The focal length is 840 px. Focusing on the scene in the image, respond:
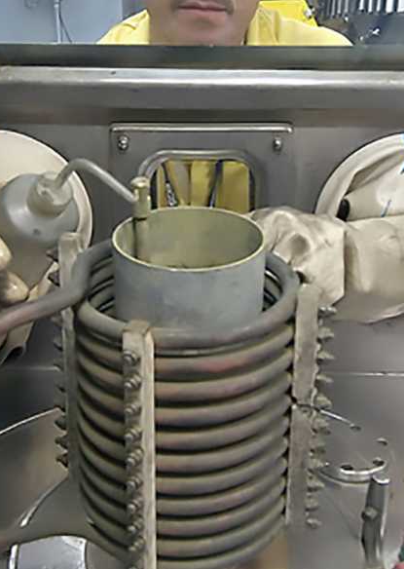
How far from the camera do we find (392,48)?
109 centimetres

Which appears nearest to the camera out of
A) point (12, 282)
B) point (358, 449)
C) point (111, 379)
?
point (111, 379)

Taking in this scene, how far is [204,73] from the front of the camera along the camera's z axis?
1.10m

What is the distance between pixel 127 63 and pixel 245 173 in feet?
0.77

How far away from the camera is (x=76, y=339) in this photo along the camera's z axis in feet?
2.33

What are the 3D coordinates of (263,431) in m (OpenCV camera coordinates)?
(0.05, 0.12, 0.70)

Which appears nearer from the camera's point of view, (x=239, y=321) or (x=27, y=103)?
(x=239, y=321)

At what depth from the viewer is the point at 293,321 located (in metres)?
0.69

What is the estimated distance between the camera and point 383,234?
103 cm

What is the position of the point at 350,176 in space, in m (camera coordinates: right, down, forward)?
(0.20, -0.15, 1.13)

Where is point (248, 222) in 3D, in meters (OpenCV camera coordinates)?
(0.04, -0.05, 0.70)

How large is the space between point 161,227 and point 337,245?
0.34 metres

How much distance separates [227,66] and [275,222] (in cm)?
26

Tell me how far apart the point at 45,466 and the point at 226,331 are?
19.9 inches

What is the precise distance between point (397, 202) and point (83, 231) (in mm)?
431

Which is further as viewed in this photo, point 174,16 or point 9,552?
point 174,16

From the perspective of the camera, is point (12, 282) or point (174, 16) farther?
point (174, 16)

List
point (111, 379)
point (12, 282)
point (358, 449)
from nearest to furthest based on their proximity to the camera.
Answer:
point (111, 379), point (12, 282), point (358, 449)

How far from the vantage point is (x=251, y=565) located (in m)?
0.86

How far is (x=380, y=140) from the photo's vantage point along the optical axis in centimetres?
114

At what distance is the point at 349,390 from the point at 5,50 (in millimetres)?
694

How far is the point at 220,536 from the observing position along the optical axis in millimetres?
707

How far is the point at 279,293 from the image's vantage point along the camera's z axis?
2.36 ft
